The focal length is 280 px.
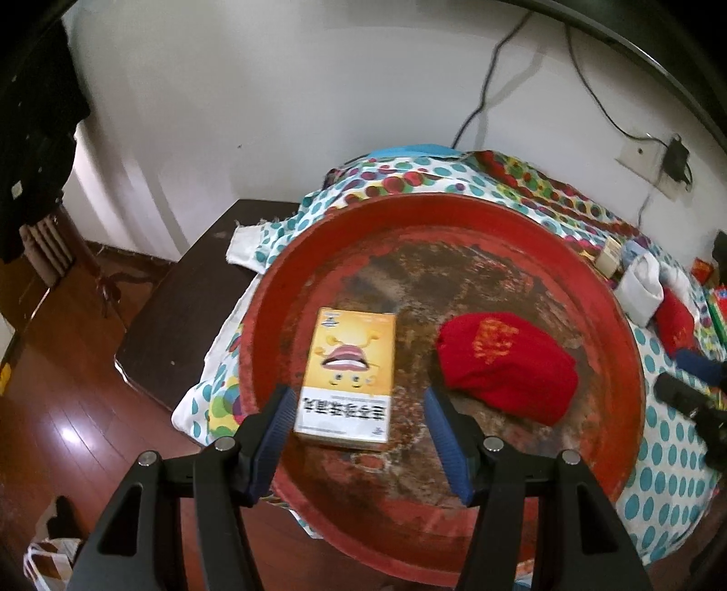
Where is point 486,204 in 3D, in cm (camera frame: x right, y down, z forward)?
(13.1, -11.2, 25.0)

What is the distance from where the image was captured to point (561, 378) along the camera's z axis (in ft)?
0.442

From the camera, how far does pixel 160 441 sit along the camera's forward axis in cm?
73.7

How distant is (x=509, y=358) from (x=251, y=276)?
410 millimetres

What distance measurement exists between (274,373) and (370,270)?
0.410 ft

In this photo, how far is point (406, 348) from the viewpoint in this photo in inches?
7.93

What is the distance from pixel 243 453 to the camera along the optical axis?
7.0cm

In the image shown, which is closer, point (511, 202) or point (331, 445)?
point (331, 445)

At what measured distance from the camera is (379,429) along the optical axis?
138 mm

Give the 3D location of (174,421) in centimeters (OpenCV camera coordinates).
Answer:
(-25.5, 14.8, 30.1)

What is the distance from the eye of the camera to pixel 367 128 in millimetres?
408

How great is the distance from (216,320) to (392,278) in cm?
29.6

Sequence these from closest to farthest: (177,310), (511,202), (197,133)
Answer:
(511,202) → (177,310) → (197,133)

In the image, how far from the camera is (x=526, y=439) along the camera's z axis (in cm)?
15.5

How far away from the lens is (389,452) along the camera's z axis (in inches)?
6.20

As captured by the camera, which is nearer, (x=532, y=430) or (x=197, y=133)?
(x=532, y=430)

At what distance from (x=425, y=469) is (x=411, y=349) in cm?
8.7

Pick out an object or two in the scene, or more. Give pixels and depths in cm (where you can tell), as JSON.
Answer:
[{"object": "rolled red sock", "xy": [505, 368], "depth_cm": 14.6}, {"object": "wall socket", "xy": [645, 159]}, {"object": "dark side table", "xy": [182, 309], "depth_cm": 40.9}, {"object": "yellow medicine box", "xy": [348, 373], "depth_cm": 15.8}]
